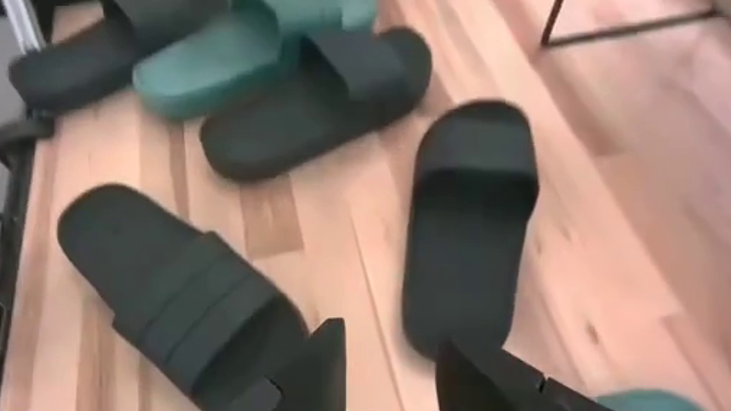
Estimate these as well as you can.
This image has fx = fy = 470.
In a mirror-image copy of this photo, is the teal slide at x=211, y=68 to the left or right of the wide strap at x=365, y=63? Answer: right
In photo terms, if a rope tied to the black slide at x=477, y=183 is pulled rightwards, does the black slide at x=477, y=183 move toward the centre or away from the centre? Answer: away from the centre
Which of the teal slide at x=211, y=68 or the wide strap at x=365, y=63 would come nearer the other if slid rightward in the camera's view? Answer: the teal slide
